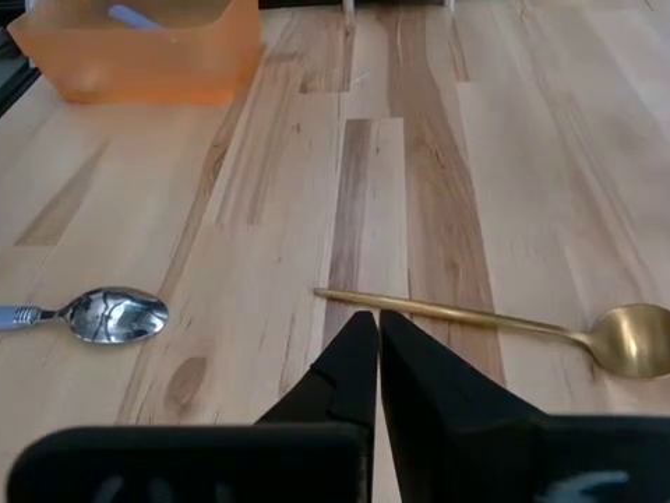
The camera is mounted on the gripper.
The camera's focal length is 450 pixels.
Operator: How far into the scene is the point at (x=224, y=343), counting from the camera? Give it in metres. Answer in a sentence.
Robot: In this image, the depth of the point at (x=224, y=343) is roughly 0.237 m.
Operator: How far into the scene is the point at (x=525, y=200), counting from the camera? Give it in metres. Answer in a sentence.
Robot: In this image, the depth of the point at (x=525, y=200) is roughly 0.283 m.
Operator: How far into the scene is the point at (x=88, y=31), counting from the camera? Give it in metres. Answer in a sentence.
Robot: In this image, the depth of the point at (x=88, y=31) is roughly 0.345 m.
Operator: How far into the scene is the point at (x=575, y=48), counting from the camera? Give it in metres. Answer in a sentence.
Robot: In this image, the depth of the point at (x=575, y=48) is roughly 0.395 m.
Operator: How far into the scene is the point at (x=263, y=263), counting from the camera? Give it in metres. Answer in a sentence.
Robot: In this image, the depth of the point at (x=263, y=263) is roughly 0.268 m.
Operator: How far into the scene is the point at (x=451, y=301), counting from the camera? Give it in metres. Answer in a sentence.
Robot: In this image, the depth of the point at (x=451, y=301) is roughly 0.241 m.
